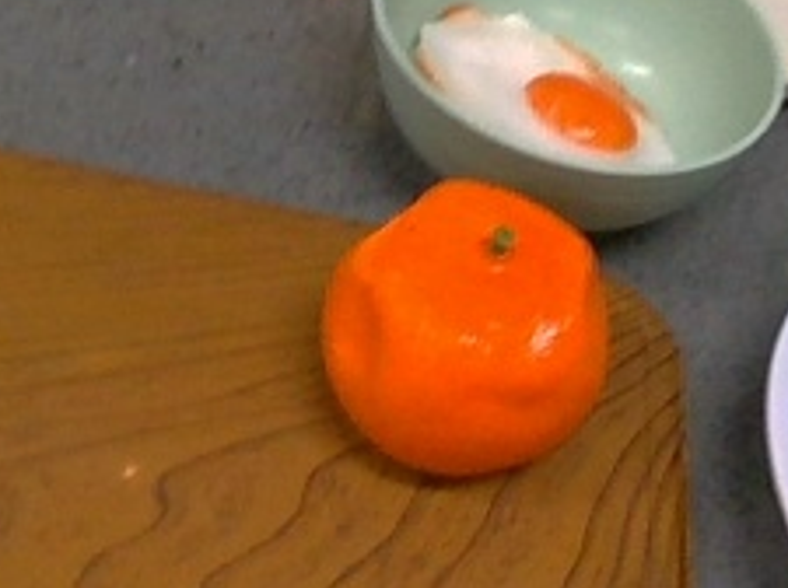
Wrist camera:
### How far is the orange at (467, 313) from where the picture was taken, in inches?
13.2 in

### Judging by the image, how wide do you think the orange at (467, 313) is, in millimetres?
71 mm

